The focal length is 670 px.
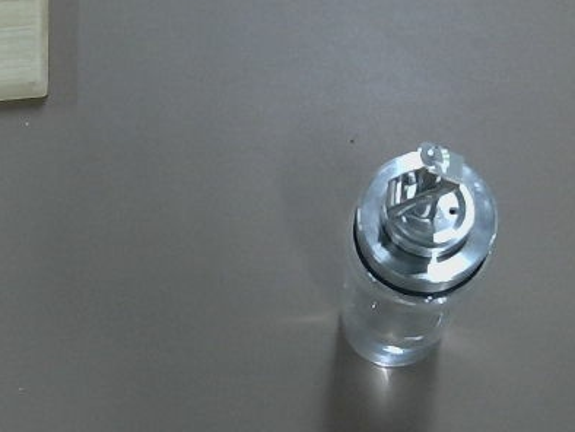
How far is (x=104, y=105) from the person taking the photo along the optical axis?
451 mm

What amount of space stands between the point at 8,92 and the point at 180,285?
6.72 inches

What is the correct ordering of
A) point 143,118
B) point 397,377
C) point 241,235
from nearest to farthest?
1. point 397,377
2. point 241,235
3. point 143,118

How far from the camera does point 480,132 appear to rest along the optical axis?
1.419 ft

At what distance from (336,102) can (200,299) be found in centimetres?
15.5

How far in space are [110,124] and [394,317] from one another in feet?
0.822

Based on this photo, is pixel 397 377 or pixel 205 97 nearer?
pixel 397 377

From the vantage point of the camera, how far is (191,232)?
41.9 cm

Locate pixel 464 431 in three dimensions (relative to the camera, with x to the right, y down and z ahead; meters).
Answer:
(0.100, 0.122, 0.371)

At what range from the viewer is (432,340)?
35.2 cm

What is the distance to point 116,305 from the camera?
1.332 ft

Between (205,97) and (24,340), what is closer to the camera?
(24,340)

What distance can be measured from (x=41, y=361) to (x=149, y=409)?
70 mm

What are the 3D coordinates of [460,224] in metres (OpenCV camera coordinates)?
(0.060, 0.003, 0.233)

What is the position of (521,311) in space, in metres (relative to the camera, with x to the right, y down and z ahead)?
(0.139, 0.057, 0.393)

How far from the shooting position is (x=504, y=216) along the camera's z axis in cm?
41.3

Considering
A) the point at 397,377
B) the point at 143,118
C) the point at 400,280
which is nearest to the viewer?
the point at 400,280

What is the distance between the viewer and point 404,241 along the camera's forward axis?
23.4cm

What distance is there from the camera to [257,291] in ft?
1.328

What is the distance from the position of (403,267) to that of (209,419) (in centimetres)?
19.4

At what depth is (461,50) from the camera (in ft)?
1.486

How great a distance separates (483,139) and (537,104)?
4.5 centimetres

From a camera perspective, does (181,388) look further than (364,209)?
Yes
